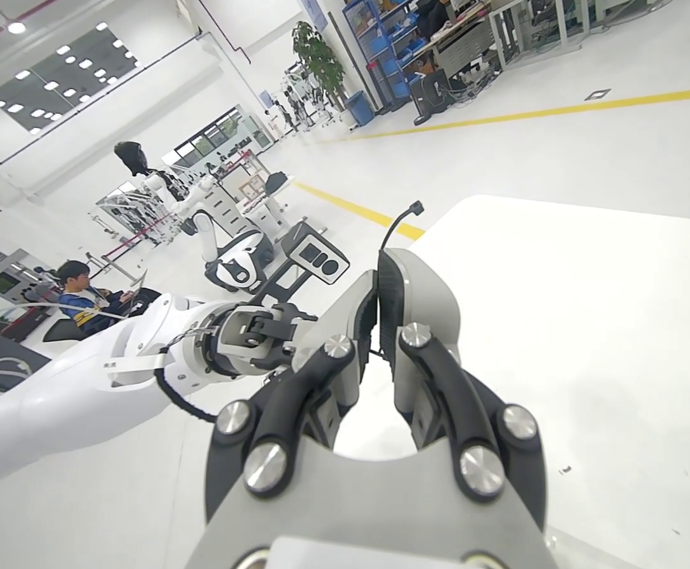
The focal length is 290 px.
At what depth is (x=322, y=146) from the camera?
5352 mm

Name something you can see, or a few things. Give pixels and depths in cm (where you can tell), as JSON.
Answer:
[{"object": "white rounded-corner bench", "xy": [612, 284], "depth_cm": 35.4}, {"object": "thin black plastic zip tie", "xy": [393, 228]}]

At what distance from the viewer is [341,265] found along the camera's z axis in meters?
0.304

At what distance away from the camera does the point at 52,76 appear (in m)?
5.214

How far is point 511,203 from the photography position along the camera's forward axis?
0.580 meters

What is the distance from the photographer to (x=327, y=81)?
4.661 metres

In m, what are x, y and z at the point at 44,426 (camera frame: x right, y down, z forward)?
(-0.284, 0.134, 0.316)

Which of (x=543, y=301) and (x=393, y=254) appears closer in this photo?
(x=393, y=254)

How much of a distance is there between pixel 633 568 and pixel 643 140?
2.076 m

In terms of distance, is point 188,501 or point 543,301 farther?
point 188,501

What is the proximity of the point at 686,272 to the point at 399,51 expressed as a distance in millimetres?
4860

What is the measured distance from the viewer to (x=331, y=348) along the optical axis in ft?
0.282

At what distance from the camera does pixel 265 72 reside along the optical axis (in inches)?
221.83

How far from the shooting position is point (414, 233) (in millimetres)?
1979

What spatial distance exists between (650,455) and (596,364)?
0.309 ft

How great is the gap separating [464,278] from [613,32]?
12.287ft

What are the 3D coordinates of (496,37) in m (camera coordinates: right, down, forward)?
(1.822, -2.973, 3.033)

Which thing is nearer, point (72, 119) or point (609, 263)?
point (609, 263)
